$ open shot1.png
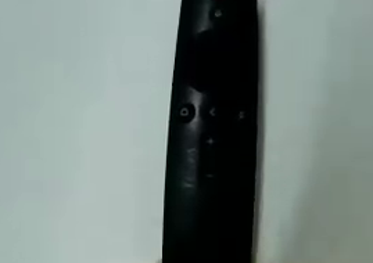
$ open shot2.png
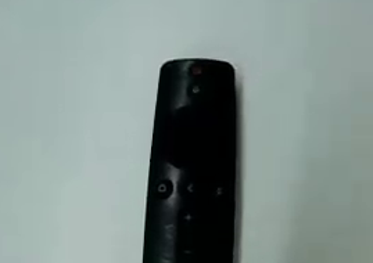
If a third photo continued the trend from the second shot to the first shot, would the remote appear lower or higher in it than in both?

higher

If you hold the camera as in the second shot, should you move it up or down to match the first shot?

down

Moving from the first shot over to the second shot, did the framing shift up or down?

up

